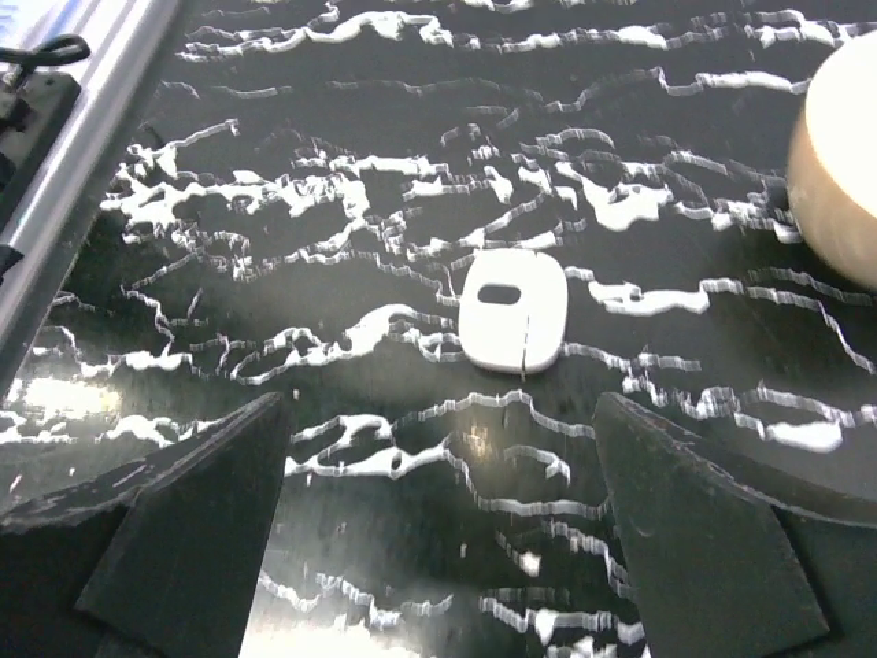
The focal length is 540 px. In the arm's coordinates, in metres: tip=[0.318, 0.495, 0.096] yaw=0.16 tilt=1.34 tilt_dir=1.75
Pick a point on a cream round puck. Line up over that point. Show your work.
Cream round puck: pixel (832, 154)
Spot straight below the gripper: (455, 471)
Offset right in the picture ≈ 0.145 m
Offset up in the picture ≈ 0.096 m
Picture right, in the arm's axes = (cos(yaw), sin(yaw)) = (cos(0.16), sin(0.16)) = (0.987, 0.159)
Picture up, in the arm's axes = (-sin(yaw), cos(yaw)) = (-0.159, 0.987)
Move = offset right × picture right + offset up × picture up = 0.145 × (0.987, 0.159) + 0.096 × (-0.159, 0.987) = (0.128, 0.118) m
New position = tip + move = (0.318, 0.495) + (0.128, 0.118) = (0.446, 0.613) m
Distance to move = √(0.128² + 0.118²) = 0.174 m
Lined up to begin with (within 0.02 m)? 0.174 ≥ 0.02, so no
